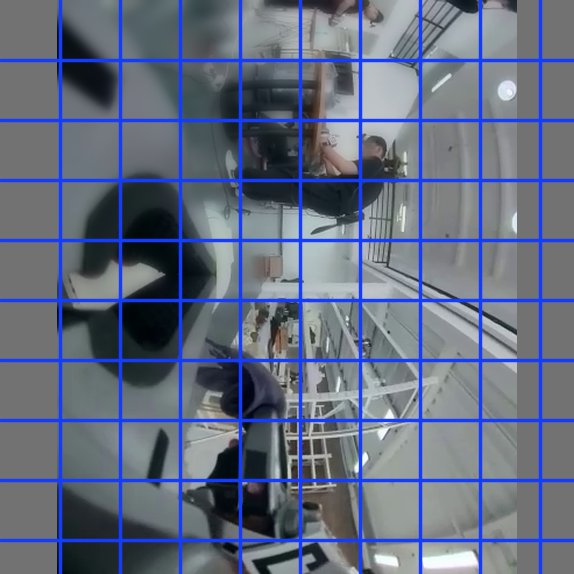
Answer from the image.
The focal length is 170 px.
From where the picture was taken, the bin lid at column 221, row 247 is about 0.42 m away.
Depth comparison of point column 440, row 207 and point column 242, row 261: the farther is point column 440, row 207.
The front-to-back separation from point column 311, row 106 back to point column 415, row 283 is 1.46 m.
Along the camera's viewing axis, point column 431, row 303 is 2.03 m out.
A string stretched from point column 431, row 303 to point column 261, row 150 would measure 3.12 m.
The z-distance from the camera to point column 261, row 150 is 1.87 m.
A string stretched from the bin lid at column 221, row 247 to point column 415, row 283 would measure 3.22 m.
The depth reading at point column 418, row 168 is 4.95 m.
